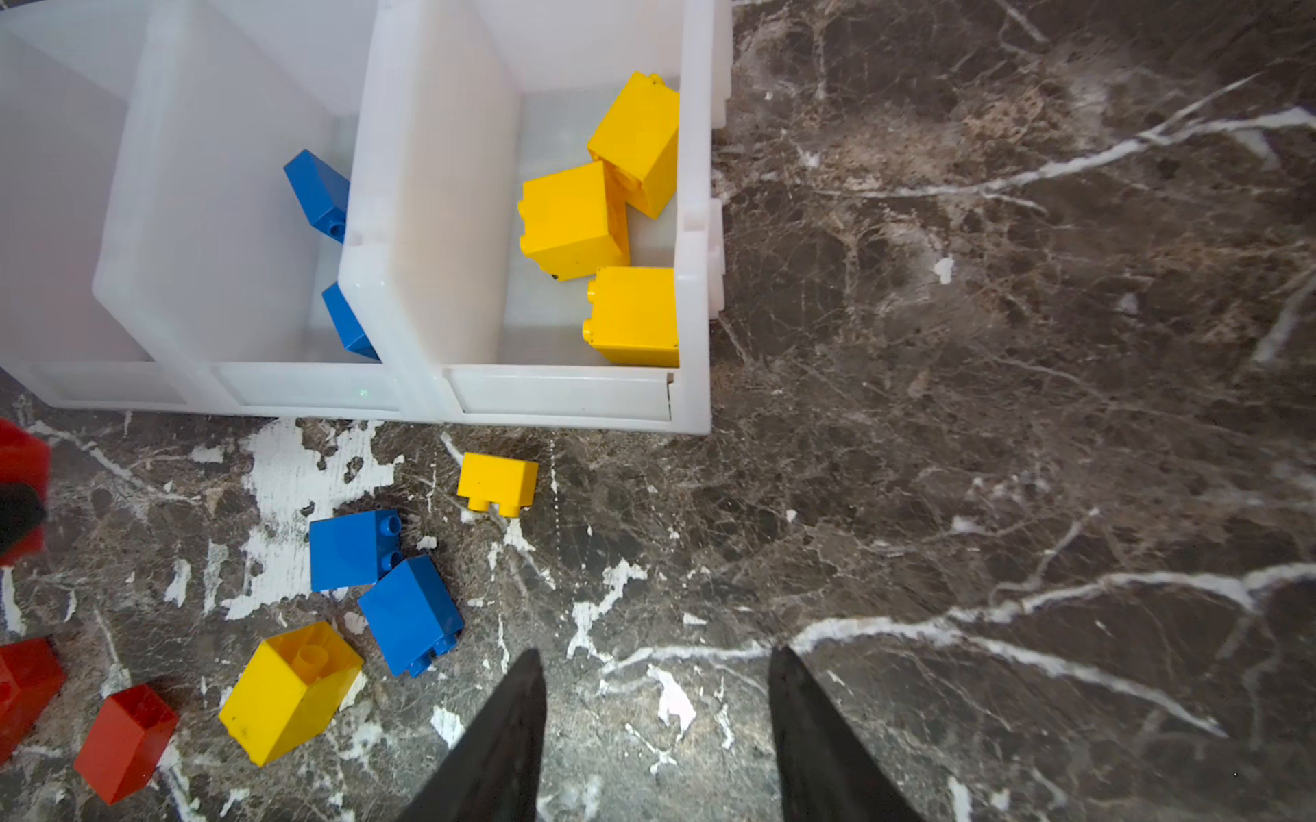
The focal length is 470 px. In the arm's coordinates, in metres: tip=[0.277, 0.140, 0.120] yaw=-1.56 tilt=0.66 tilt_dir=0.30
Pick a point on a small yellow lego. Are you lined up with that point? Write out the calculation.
Small yellow lego: pixel (303, 669)
Spot straight below the gripper: (704, 577)
Offset right in the picture ≈ -0.177 m
Offset up in the picture ≈ -0.038 m
Picture right, in the arm's axes = (cos(yaw), sin(yaw)) = (cos(-1.56), sin(-1.56)) = (0.011, -1.000)
Picture up, in the arm's axes = (-sin(yaw), cos(yaw)) = (1.000, 0.011)
Move = offset right * picture right + offset up * picture up = -0.177 * (0.011, -1.000) + (-0.038) * (1.000, 0.011) = (-0.040, 0.177) m
Target = tip + move = (0.277, 0.140) + (-0.040, 0.177) = (0.237, 0.317) m
Length of the move = sqrt((-0.040)^2 + 0.177^2) = 0.181 m
Lined up (within 0.02 m)? 0.181 >= 0.02, so no
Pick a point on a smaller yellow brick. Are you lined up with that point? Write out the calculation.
Smaller yellow brick: pixel (495, 477)
Spot straight below the gripper: (704, 577)
Offset right in the picture ≈ -0.094 m
Offset up in the picture ≈ 0.041 m
Picture right, in the arm's axes = (cos(yaw), sin(yaw)) = (cos(-1.56), sin(-1.56)) = (0.011, -1.000)
Picture up, in the arm's axes = (-sin(yaw), cos(yaw)) = (1.000, 0.011)
Move = offset right * picture right + offset up * picture up = -0.094 * (0.011, -1.000) + 0.041 * (1.000, 0.011) = (0.040, 0.094) m
Target = tip + move = (0.277, 0.140) + (0.040, 0.094) = (0.317, 0.234) m
Length of the move = sqrt(0.040^2 + 0.094^2) = 0.102 m
Lined up (within 0.02 m)? 0.102 >= 0.02, so no
